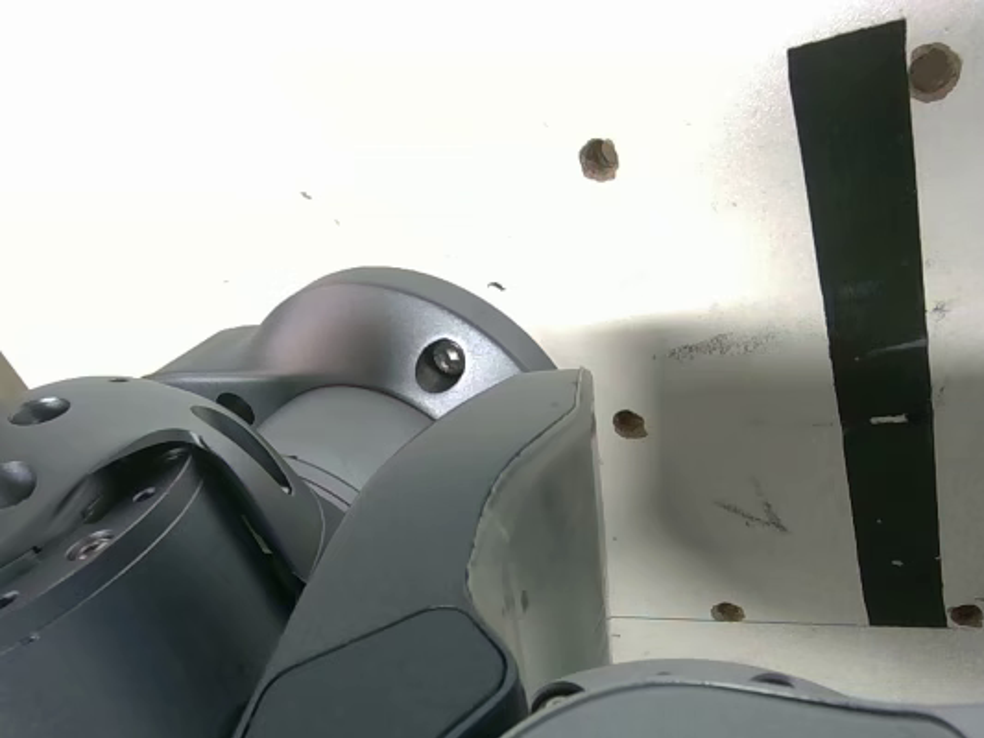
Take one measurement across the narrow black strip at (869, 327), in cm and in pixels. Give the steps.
Physical span ≈ 1.9 cm
Edges: (829, 330), (923, 324)
Span in the image = sqrt((923 - 829)^2 + (330 - 324)^2) = 94 px
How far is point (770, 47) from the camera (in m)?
0.131
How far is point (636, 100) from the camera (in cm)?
14.3
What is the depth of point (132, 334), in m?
0.227
